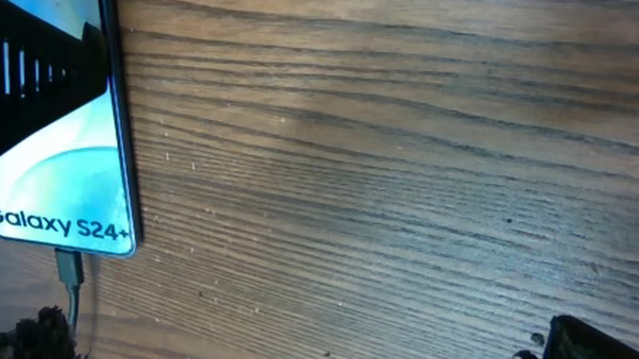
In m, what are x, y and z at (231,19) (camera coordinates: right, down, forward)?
(-0.029, -0.053, 0.154)

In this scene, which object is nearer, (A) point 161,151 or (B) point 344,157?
(B) point 344,157

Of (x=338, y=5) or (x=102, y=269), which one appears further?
(x=102, y=269)

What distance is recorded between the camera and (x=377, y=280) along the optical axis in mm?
174

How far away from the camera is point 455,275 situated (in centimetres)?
16.0

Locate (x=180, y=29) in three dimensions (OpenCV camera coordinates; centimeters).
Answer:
(-4.9, -5.3, 16.3)

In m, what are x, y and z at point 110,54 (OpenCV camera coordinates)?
(-0.077, -0.046, 0.172)

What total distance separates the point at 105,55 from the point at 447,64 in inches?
4.78

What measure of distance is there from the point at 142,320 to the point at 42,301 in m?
0.084

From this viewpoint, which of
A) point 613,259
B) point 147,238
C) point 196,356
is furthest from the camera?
point 196,356

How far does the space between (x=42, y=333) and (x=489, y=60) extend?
120 mm

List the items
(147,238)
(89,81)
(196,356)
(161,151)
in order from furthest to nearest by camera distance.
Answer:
1. (196,356)
2. (147,238)
3. (161,151)
4. (89,81)

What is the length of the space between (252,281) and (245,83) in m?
0.086

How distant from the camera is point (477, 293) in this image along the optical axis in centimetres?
15.9

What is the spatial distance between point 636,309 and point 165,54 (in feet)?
0.574

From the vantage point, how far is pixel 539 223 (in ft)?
0.461

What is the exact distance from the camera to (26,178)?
0.698ft

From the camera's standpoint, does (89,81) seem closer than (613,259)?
No

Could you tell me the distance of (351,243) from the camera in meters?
0.172

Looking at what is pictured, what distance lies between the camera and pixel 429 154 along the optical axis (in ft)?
0.477

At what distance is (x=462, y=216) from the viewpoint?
0.150 meters

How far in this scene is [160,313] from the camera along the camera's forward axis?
0.785ft

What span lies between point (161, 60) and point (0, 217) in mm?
128
